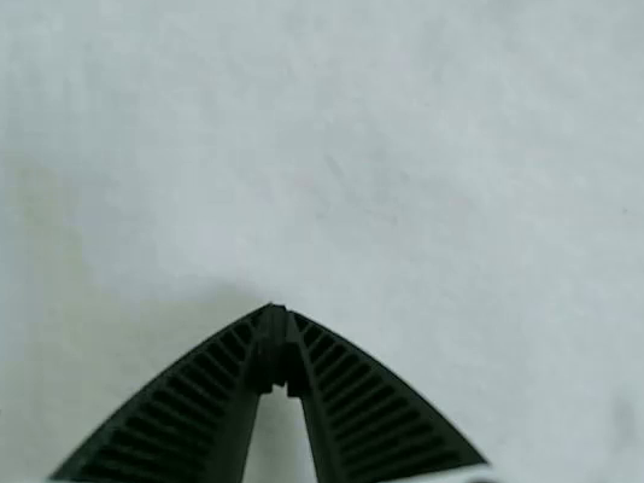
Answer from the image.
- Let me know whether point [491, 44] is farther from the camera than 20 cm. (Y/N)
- N
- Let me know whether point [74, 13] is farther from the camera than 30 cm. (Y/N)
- N
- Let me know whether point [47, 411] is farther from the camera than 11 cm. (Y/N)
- Y
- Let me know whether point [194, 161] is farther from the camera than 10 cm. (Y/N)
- Y
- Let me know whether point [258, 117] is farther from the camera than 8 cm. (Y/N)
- Y
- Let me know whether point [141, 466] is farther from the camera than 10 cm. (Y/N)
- N
